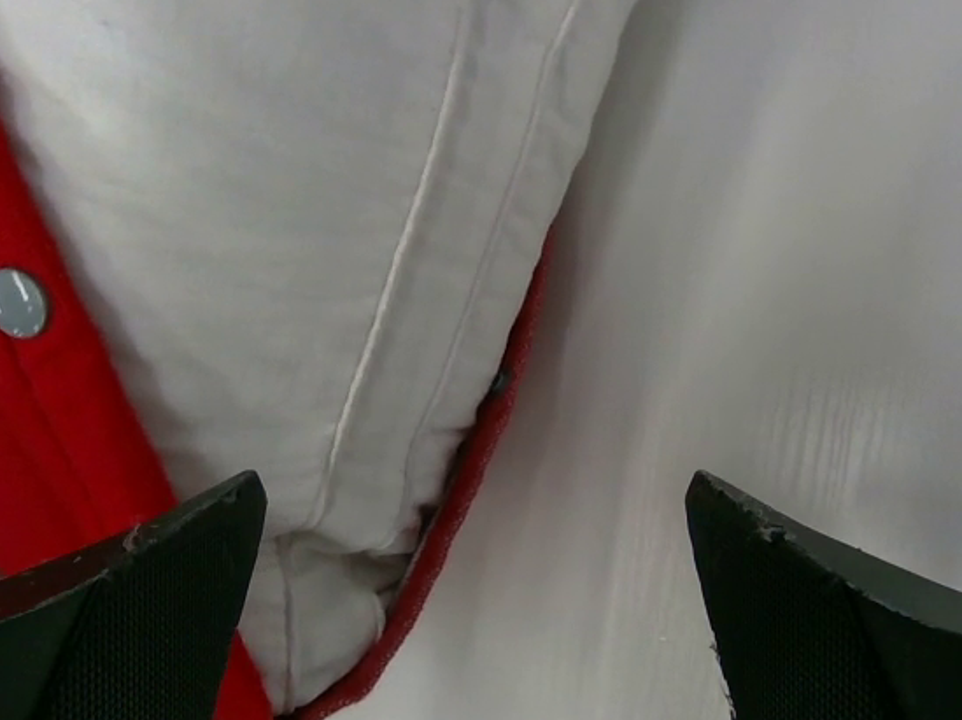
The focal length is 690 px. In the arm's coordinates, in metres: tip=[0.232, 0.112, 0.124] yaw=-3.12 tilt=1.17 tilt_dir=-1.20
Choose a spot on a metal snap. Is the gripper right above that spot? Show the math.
Metal snap: pixel (16, 303)
Where the gripper would land: (678, 493)
Offset right in the picture ≈ -0.061 m
Offset up in the picture ≈ 0.034 m
Picture right, in the arm's axes = (cos(yaw), sin(yaw)) = (cos(-3.12), sin(-3.12)) = (-1.000, -0.022)
Picture up, in the arm's axes = (-sin(yaw), cos(yaw)) = (0.022, -1.000)
Move = offset right * picture right + offset up * picture up = -0.061 * (-1.000, -0.022) + 0.034 * (0.022, -1.000) = (0.062, -0.033) m
Target = tip + move = (0.232, 0.112) + (0.062, -0.033) = (0.294, 0.079) m
Length of the move = sqrt(0.062^2 + (-0.033)^2) = 0.070 m
Lined up (within 0.02 m)? 0.070 >= 0.02, so no
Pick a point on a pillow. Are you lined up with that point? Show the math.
Pillow: pixel (370, 228)
Where the gripper would land: (678, 493)
Offset right in the picture ≈ -0.023 m
Offset up in the picture ≈ 0.061 m
Picture right, in the arm's axes = (cos(yaw), sin(yaw)) = (cos(-3.12), sin(-3.12)) = (-1.000, -0.022)
Picture up, in the arm's axes = (-sin(yaw), cos(yaw)) = (0.022, -1.000)
Move = offset right * picture right + offset up * picture up = -0.023 * (-1.000, -0.022) + 0.061 * (0.022, -1.000) = (0.024, -0.060) m
Target = tip + move = (0.232, 0.112) + (0.024, -0.060) = (0.256, 0.052) m
Length of the move = sqrt(0.024^2 + (-0.060)^2) = 0.065 m
Lined up (within 0.02 m)? 0.065 >= 0.02, so no
